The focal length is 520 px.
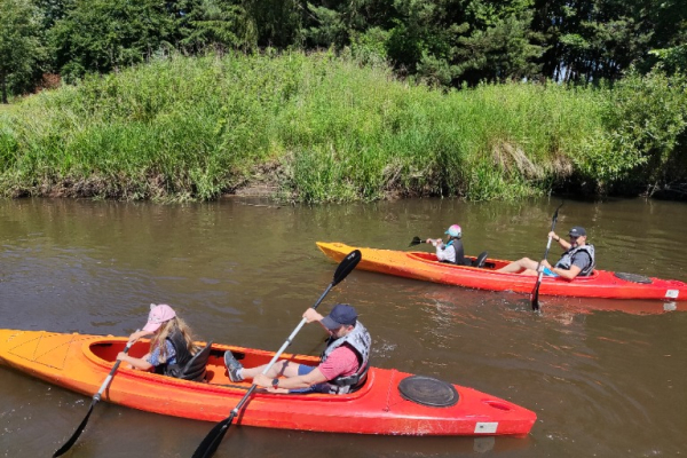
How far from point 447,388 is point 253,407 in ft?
5.41

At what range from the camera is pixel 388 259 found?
26.6ft

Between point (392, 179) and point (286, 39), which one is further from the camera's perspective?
point (286, 39)

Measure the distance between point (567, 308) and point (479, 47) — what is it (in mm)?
17813

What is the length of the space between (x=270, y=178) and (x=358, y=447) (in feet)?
33.4

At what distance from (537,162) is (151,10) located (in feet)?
76.9

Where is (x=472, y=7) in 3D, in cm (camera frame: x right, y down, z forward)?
(558, -960, 2245)

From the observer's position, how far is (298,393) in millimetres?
4453

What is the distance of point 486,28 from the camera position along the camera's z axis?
23250 mm

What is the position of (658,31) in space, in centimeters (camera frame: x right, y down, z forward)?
(1414, -885, 2323)

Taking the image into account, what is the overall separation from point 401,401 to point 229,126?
34.6ft

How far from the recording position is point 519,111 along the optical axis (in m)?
15.1

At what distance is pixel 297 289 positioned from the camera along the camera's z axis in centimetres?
739

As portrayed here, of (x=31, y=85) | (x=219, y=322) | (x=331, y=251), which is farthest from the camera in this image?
(x=31, y=85)

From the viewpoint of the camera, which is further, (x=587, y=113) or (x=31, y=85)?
(x=31, y=85)

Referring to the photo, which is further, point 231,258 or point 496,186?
point 496,186

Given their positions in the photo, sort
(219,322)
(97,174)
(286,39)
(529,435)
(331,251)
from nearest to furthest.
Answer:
(529,435) < (219,322) < (331,251) < (97,174) < (286,39)

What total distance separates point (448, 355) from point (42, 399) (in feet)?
13.1

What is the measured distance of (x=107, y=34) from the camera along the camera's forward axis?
26.7 meters

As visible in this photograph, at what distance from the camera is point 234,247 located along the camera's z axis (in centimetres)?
923

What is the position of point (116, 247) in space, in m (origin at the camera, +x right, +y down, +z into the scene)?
(-4.00, 0.33, 9.13)

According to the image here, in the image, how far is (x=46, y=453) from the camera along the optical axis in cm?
402

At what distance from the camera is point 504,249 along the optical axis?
373 inches
